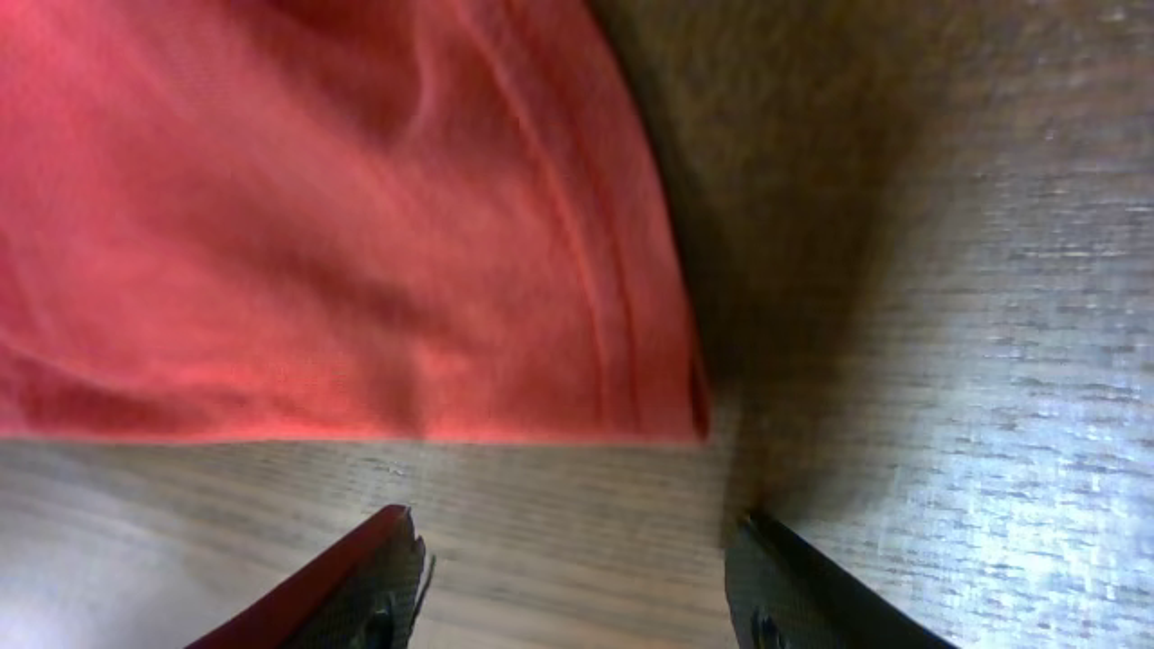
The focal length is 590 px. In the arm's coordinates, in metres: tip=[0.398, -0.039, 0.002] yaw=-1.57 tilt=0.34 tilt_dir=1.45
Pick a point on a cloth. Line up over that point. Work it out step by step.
Cloth: at (338, 242)
Spot straight below the gripper: (594, 489)
Offset right in the image: about -0.047 m
Offset up in the image: about 0.043 m
Image right, in the arm's axes = (cos(yaw), sin(yaw)) = (cos(-1.57), sin(-1.57)) = (0.001, -1.000)
Image up, in the arm's axes = (-sin(yaw), cos(yaw)) = (1.000, 0.001)
Move = offset right * image right + offset up * image up = -0.047 * (0.001, -1.000) + 0.043 * (1.000, 0.001) = (0.043, 0.047) m
New position = tip + move = (0.398, -0.039) + (0.043, 0.047) = (0.441, 0.008) m
Length of the move = sqrt(0.043^2 + 0.047^2) = 0.064 m
Lined up to begin with (within 0.02 m)? 0.064 >= 0.02, so no
